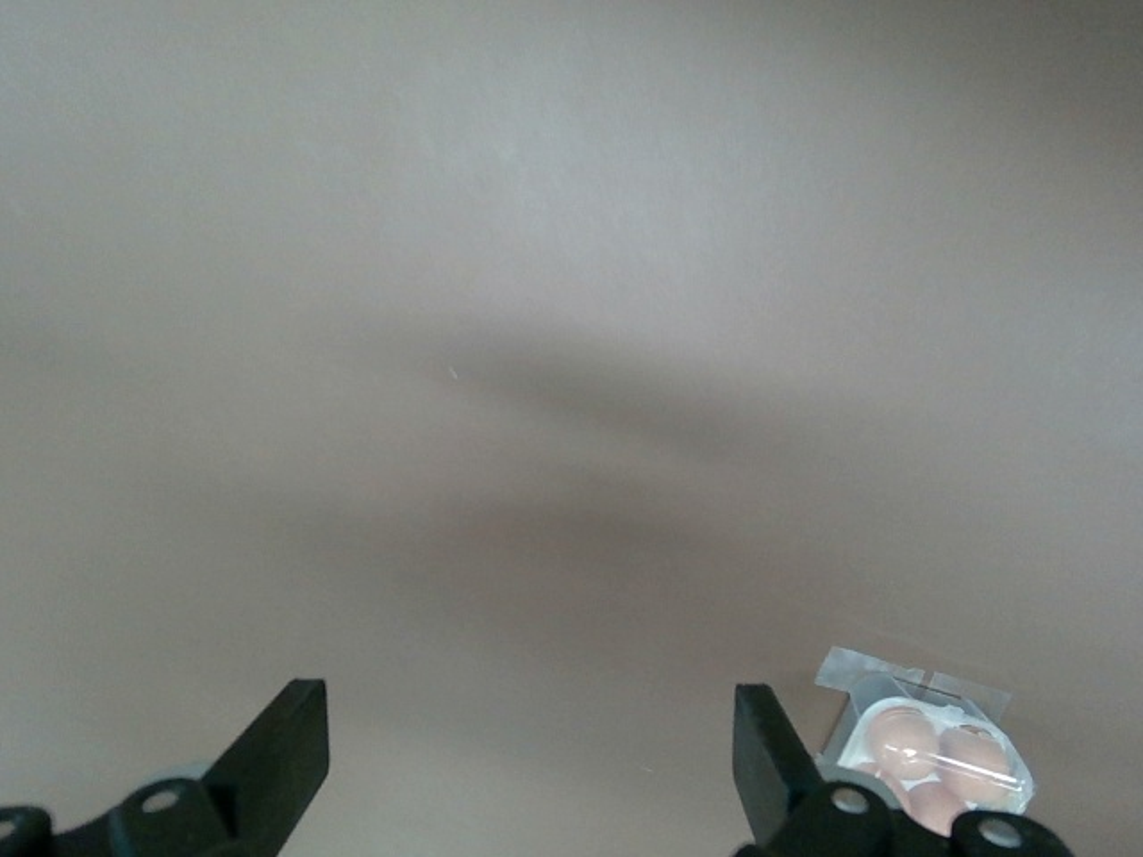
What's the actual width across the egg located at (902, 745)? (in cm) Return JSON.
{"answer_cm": 4.2}
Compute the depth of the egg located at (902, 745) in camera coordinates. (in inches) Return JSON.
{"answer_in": 16.8}
